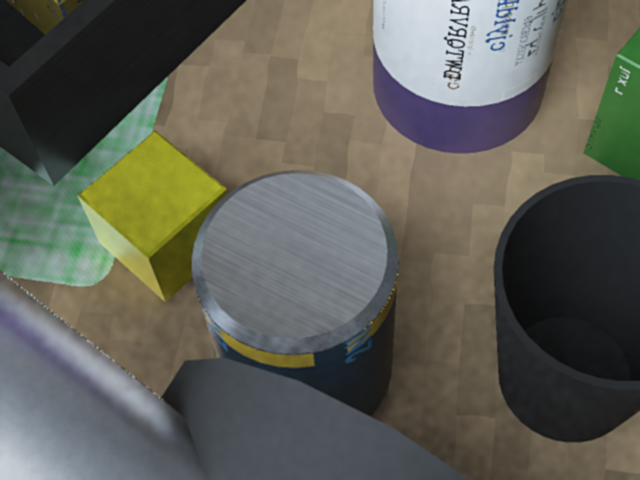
| range the block @ column 152, row 212 to the can @ column 302, row 283 | 11cm |
| camera-to-cup @ column 571, row 308 distance | 46cm |
| nearer of the can @ column 302, row 283 and the block @ column 152, row 212 | the can |
| the spot at column 611, row 294 z distance from camera | 44cm |
| the spot at column 509, row 55 depth (from camera) | 45cm |
